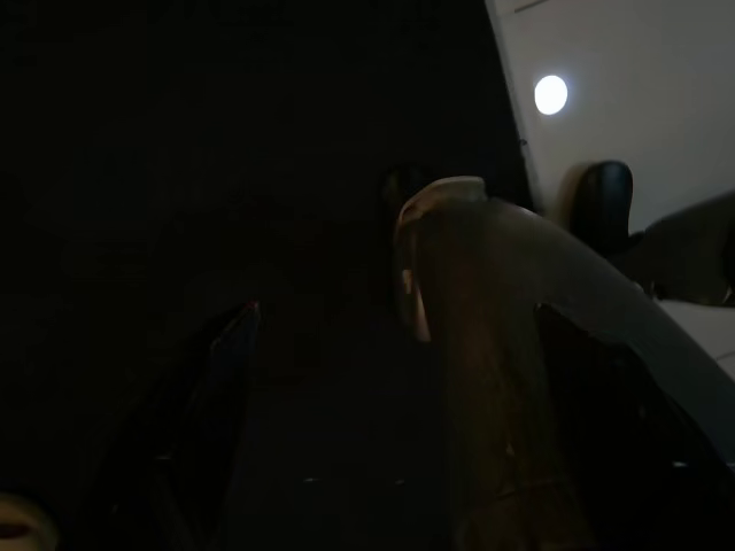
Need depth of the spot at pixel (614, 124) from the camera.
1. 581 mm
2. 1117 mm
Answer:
1. 581 mm
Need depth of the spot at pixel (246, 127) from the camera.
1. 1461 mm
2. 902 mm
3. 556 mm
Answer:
3. 556 mm
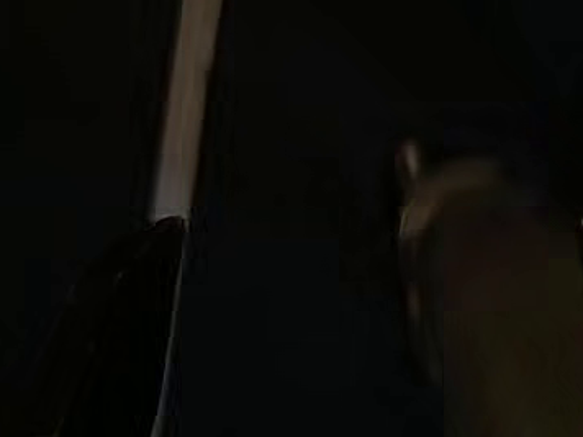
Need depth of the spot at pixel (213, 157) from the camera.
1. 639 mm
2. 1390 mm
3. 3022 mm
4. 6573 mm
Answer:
1. 639 mm
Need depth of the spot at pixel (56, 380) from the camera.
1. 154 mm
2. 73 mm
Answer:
2. 73 mm
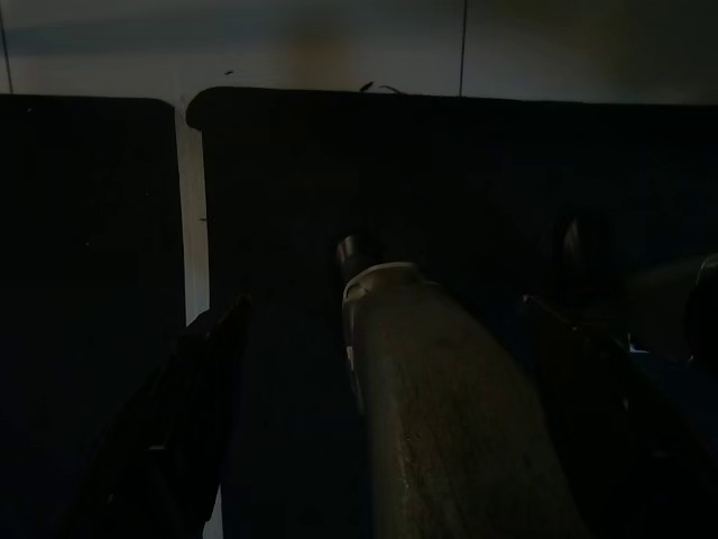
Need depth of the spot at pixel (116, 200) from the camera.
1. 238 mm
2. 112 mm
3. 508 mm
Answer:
3. 508 mm
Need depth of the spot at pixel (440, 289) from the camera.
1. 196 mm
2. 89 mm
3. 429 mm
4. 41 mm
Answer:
1. 196 mm
